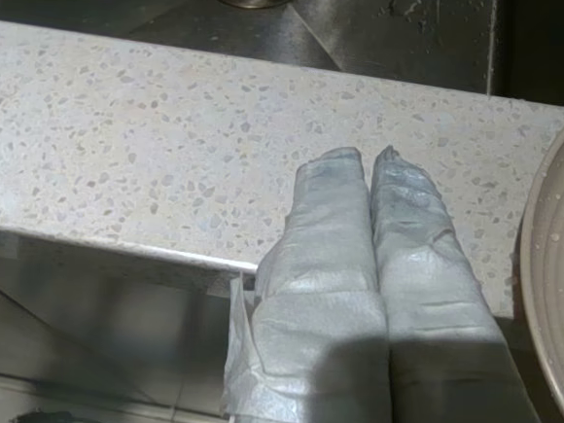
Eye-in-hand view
depth of the spot at column 390, row 13 (m): 0.585
the spot at column 52, row 191 distance to camera (m): 0.263
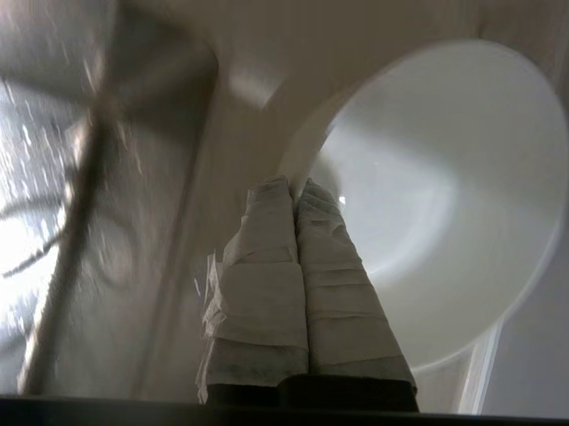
depth of the spot at column 260, row 79 (m): 0.188
the spot at column 293, row 85 distance to camera (m): 0.197
